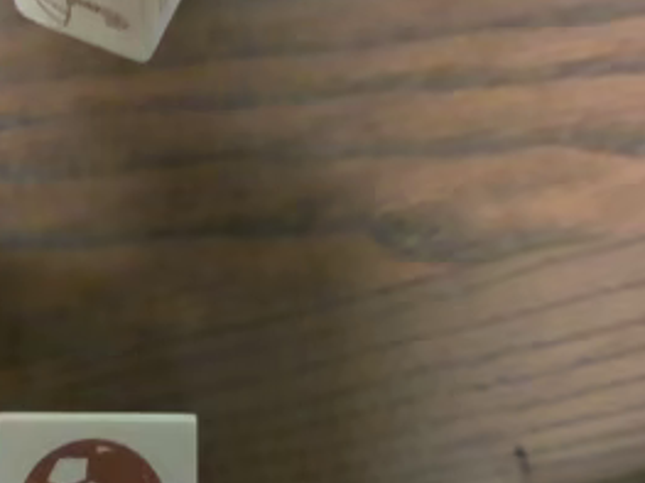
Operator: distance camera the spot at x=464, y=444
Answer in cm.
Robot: about 14.9 cm
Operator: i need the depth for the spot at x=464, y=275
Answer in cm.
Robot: about 15.8 cm
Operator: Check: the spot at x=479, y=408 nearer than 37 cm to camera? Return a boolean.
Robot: true
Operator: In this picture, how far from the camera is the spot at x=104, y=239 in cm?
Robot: about 14.8 cm
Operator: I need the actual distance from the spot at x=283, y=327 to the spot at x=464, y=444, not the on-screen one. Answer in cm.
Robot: about 3.8 cm
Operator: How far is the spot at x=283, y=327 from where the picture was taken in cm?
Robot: about 14.9 cm
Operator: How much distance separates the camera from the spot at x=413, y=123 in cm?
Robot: about 16.5 cm
